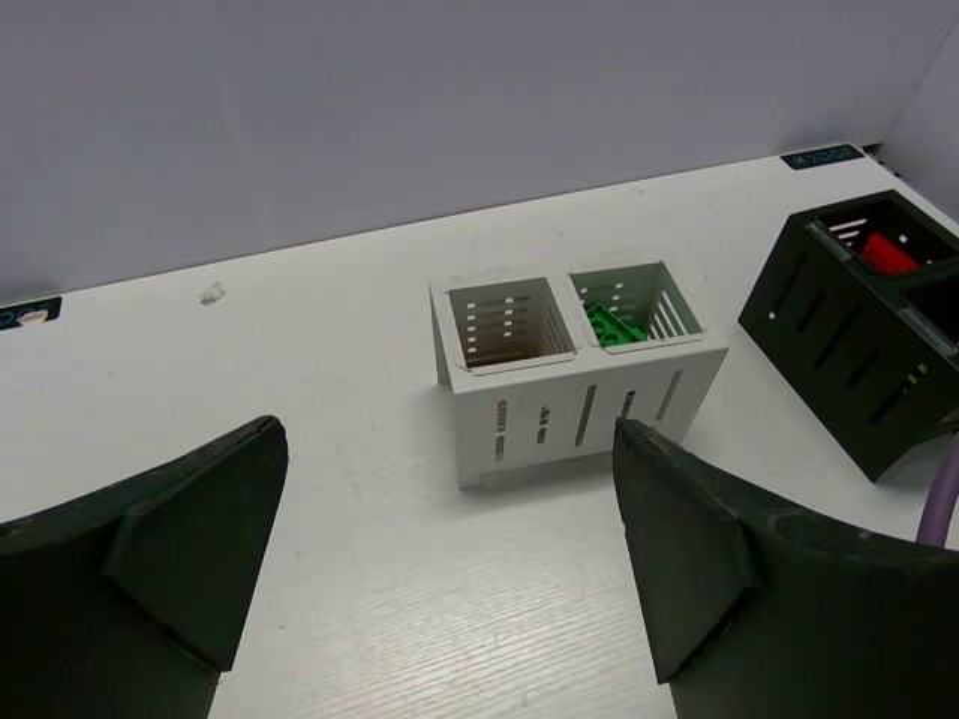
**Question:** How wide should I open the fingers to get around the white box at [541, 393]? Round it. Tell me briefly.
**Answer:** Somewhere near 7 in.

**Question:** The white box at [541, 393] is how far from the camera? Round it. Answer in a sentence.
**Answer:** I'd say 15 in.

